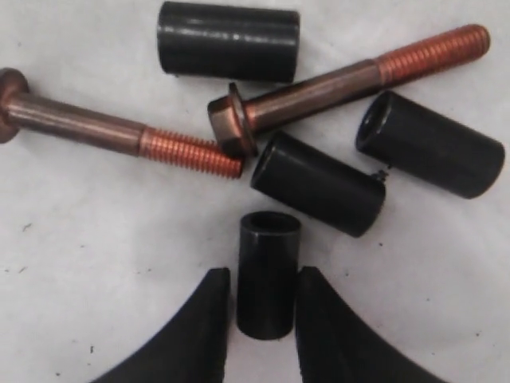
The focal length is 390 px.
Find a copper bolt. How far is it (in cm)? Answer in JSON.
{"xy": [237, 120], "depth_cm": 9.8}
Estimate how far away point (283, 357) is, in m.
0.136
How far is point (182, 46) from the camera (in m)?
0.093
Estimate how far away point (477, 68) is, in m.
0.106
